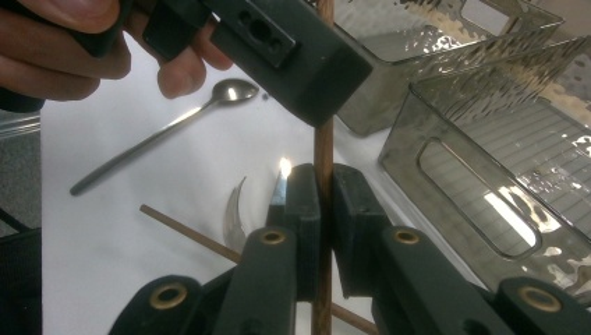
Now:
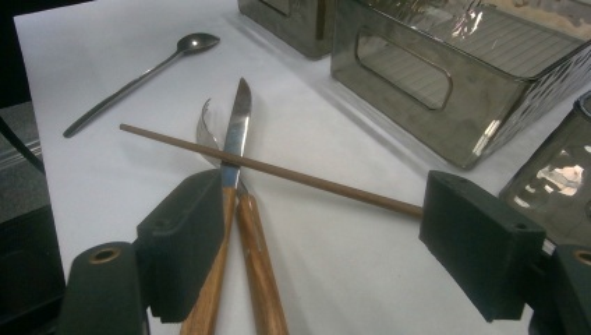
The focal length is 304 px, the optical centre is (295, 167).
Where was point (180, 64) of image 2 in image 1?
[213, 117]
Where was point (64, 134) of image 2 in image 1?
[71, 191]
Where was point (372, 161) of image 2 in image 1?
hidden
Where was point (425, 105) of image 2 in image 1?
[494, 243]
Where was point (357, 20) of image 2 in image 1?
[429, 127]
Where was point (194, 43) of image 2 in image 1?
[231, 93]
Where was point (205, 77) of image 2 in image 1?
[239, 139]
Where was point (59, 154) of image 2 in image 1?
[62, 218]
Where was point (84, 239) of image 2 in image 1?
out of view
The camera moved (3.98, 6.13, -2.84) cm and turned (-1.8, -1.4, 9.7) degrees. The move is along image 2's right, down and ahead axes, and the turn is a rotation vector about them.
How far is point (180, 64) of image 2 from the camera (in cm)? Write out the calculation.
In image 1: (213, 117)
Lens distortion: small
With the camera's turn undone = (213, 117) rotated by (1.8, 1.4, -9.7) degrees = (212, 121)
Disparity in y = 121 - 64 = 57 px
Pixels from centre = 121 - 167 = -46 px
Depth = (focal length · move down - pixels from centre · move ahead) / disparity = (304 · 6.13 - (-46) · (-2.84)) / 57 = (1863.52 - 130.64) / 57 = 1732.88 / 57 = 30.4 cm
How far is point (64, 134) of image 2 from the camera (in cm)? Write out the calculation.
In image 1: (71, 191)
Lens distortion: small
With the camera's turn undone = (71, 191) rotated by (1.8, 1.4, -9.7) degrees = (89, 217)
Disparity in y = 217 - 134 = 83 px
Pixels from centre = 217 - 167 = 50 px
Depth = (focal length · move down - pixels from centre · move ahead) / disparity = (304 · 6.13 - 50 · (-2.84)) / 83 = (1863.52 - (-142)) / 83 = 2005.52 / 83 = 24.2 cm
